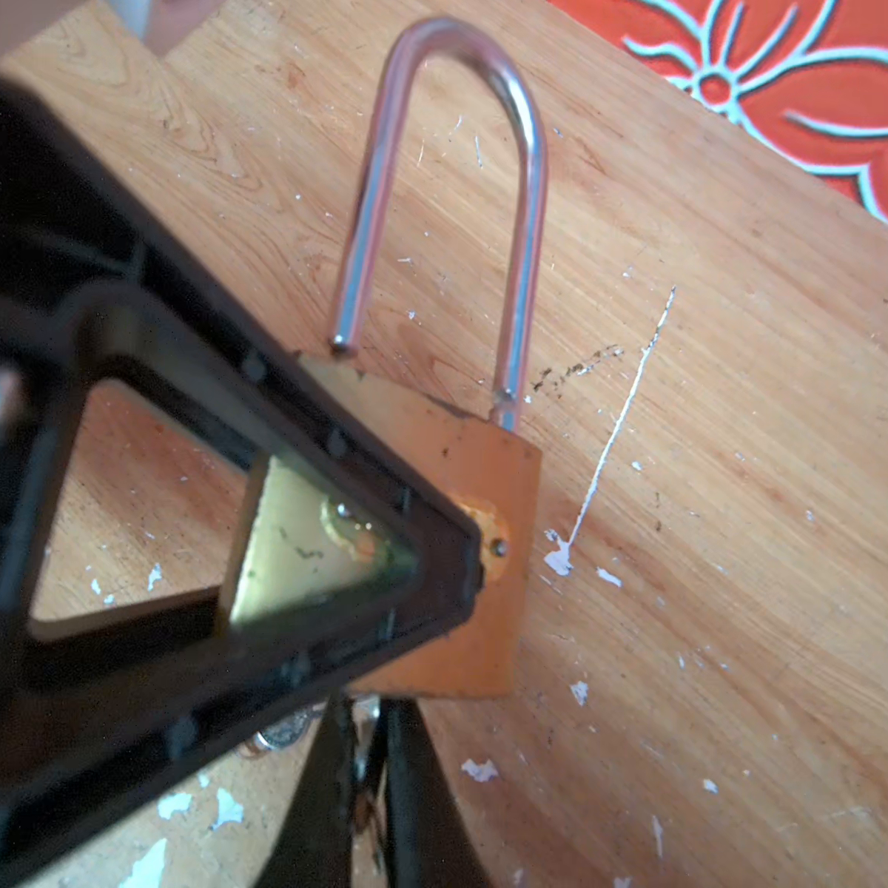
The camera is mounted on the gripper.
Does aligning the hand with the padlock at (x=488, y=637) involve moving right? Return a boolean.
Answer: true
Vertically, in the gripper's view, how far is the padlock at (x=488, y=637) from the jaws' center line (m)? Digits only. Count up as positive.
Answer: 0.016
